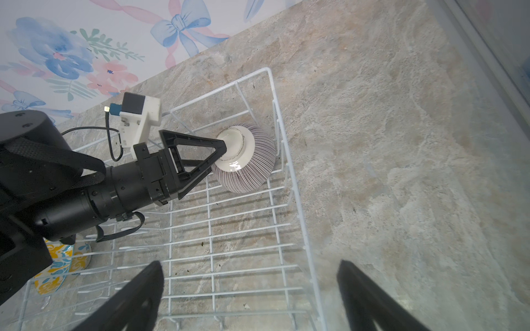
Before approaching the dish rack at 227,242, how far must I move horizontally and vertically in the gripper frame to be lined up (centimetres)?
You'd move 3.7 cm to the left and 16.4 cm down.

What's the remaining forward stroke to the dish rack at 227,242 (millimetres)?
167 mm.

